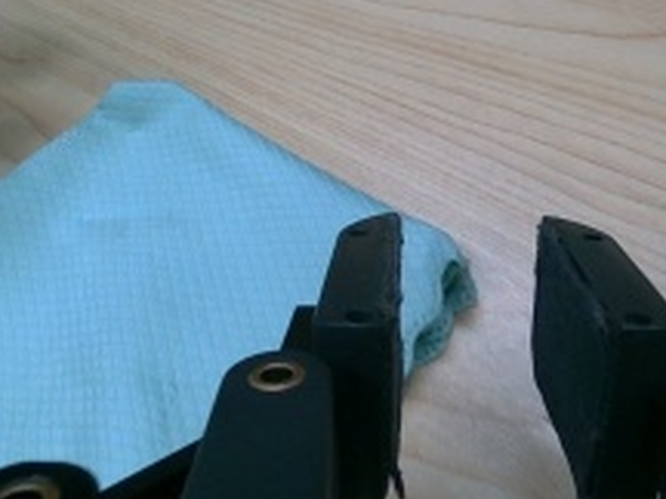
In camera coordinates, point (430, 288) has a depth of 14 cm.
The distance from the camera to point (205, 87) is 21 cm.
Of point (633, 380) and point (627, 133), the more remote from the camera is point (627, 133).
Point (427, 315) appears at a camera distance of 14 cm.
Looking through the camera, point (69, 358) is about 16 cm away.
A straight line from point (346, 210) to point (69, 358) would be 7 cm long.
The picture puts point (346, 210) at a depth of 16 cm.
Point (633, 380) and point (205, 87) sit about 17 cm from each other.
